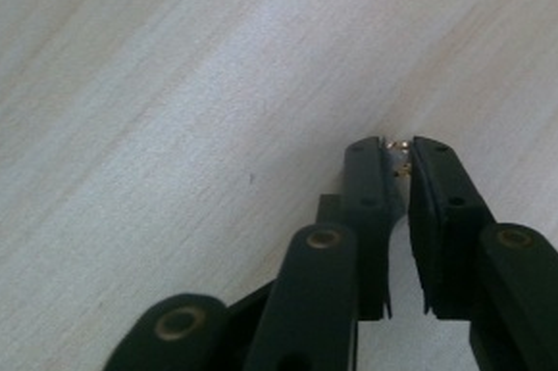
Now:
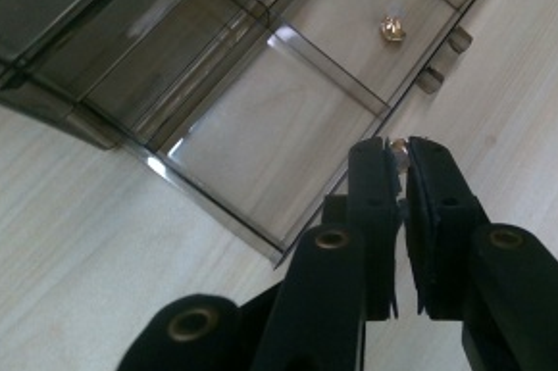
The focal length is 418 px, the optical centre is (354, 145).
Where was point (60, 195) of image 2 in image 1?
out of view
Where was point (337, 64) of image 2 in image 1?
out of view
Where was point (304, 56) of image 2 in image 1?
out of view
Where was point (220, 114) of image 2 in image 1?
out of view
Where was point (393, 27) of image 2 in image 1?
out of view
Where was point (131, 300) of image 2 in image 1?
out of view
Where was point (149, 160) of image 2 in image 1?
out of view
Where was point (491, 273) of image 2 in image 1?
on the gripper
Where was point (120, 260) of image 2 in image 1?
out of view
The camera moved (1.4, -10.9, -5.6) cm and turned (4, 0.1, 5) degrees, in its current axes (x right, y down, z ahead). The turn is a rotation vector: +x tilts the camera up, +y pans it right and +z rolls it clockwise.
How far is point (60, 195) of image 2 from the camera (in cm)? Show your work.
In image 1: out of view, so can't triangulate
Depth ≈ 16.3 cm
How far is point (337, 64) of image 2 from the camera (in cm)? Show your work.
In image 1: out of view, so can't triangulate
Depth ≈ 19.4 cm
